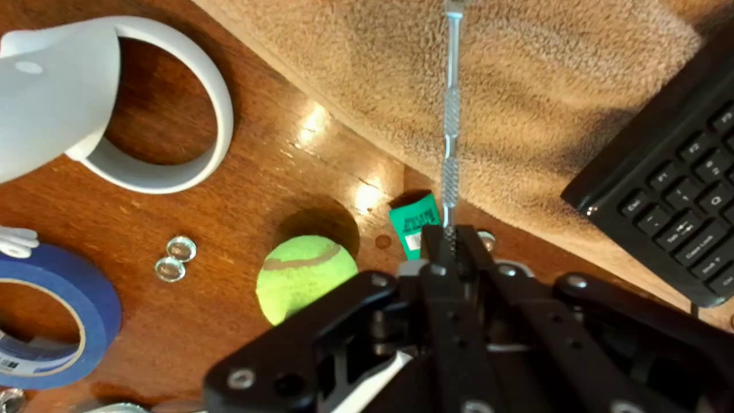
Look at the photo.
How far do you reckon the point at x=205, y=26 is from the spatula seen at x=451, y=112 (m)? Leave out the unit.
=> 0.150
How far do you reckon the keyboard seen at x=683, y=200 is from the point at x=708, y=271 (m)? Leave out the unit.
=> 0.058
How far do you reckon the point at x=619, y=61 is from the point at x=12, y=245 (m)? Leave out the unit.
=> 0.375
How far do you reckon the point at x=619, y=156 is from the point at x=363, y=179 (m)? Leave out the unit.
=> 0.145
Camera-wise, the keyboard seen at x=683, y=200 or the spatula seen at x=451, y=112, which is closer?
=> spatula
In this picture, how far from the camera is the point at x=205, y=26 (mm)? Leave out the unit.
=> 227
